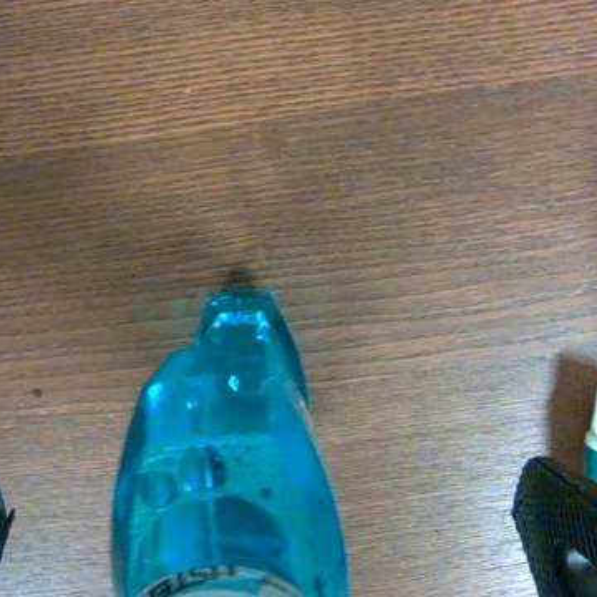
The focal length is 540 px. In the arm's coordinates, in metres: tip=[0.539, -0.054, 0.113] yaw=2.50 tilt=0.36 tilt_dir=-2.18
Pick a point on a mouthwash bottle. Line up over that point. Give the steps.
Mouthwash bottle: pixel (226, 529)
Where the gripper would land: (261, 489)
Gap right in the picture: about -0.005 m
Gap up in the picture: about 0.003 m
Picture right, in the arm's axes = (cos(yaw), sin(yaw)) = (cos(2.50), sin(2.50)) = (-0.801, 0.598)
Picture up, in the arm's axes = (-sin(yaw), cos(yaw)) = (-0.598, -0.801)
Move = gap right * picture right + gap up * picture up = -0.005 * (-0.801, 0.598) + 0.003 * (-0.598, -0.801) = (0.002, -0.005) m
Target = tip + move = (0.539, -0.054) + (0.002, -0.005) = (0.541, -0.059) m
Length of the move = sqrt(0.002^2 + (-0.005)^2) = 0.005 m
Lined up before moving (within 0.02 m)? 0.005 < 0.02, so yes
